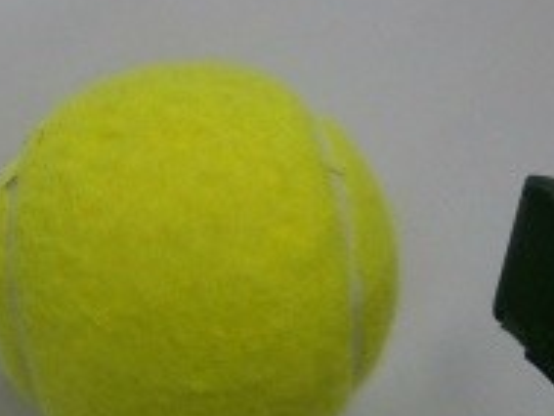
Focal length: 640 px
Ranking the surface at (x=30, y=74) and the surface at (x=54, y=241) by depth, the farther comes out as the surface at (x=30, y=74).
Of the surface at (x=367, y=83) and the surface at (x=83, y=177), the more remote from the camera is the surface at (x=367, y=83).
Looking at the surface at (x=332, y=106) and the surface at (x=476, y=4), the one further back is the surface at (x=476, y=4).
The surface at (x=364, y=68) lies at roughly 0.173 m from the camera.
Going straight from the surface at (x=364, y=68) to the surface at (x=30, y=74) covers 0.085 m.
